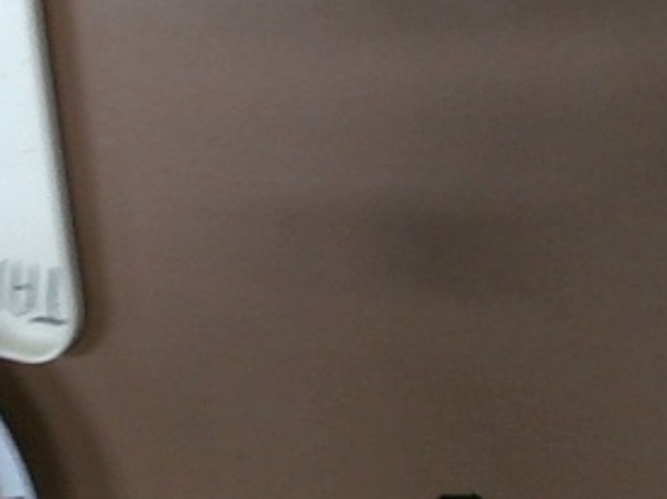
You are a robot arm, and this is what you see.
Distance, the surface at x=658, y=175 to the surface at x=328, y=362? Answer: Taking depth into account, the surface at x=658, y=175 and the surface at x=328, y=362 are 0.152 meters apart.
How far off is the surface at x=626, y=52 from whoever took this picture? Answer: The estimated depth of the surface at x=626, y=52 from the camera is 0.296 meters.
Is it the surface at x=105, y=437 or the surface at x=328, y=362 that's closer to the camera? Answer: Looking at the surface at x=105, y=437 and the surface at x=328, y=362, the camera sits closer to the surface at x=328, y=362.
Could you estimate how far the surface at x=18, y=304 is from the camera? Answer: From the lens, the surface at x=18, y=304 is about 0.460 meters away.
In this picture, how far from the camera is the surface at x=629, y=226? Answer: The surface at x=629, y=226 appears at a camera distance of 0.313 meters.
